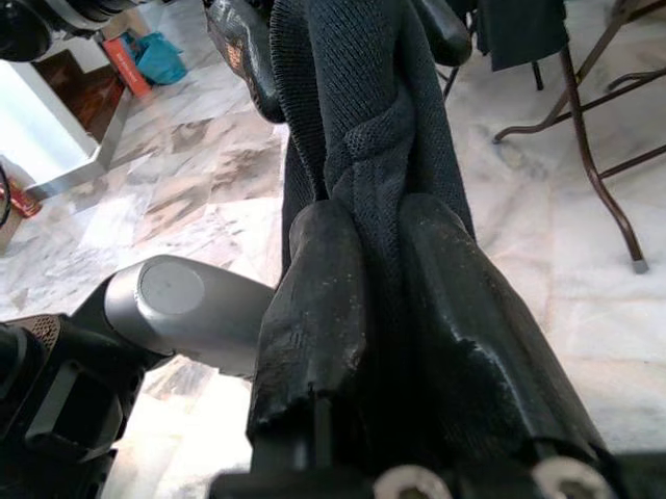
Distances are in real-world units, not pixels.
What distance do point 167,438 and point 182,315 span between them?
795 millimetres

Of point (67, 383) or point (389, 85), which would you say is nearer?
point (389, 85)

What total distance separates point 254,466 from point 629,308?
95.5 cm

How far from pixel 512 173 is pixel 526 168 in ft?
0.11

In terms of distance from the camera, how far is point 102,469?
0.27 meters

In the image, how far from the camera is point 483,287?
62 mm

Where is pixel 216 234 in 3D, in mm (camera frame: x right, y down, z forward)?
(-368, -31, 1319)

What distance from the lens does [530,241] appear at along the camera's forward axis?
3.045 ft

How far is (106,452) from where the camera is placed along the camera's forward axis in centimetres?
27.0

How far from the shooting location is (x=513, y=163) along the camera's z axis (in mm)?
1091

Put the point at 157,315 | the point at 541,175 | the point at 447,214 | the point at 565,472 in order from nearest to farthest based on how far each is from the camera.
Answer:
the point at 565,472 → the point at 447,214 → the point at 157,315 → the point at 541,175

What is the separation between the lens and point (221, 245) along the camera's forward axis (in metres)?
1.27

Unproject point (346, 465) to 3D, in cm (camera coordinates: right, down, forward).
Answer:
(0.2, 3.5, 6.5)

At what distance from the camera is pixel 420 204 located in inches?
3.23

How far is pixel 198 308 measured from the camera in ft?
1.05

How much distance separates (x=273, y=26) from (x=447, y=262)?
6.7 centimetres

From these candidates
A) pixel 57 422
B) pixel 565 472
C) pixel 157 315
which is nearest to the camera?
pixel 565 472

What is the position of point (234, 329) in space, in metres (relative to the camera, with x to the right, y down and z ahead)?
(-0.081, 0.069, 0.340)

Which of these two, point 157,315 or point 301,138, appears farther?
point 157,315

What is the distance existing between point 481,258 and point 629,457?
0.121ft

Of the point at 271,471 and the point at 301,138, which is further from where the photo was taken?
the point at 301,138

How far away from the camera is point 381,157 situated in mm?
85

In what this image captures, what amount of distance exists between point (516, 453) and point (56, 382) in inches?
10.60
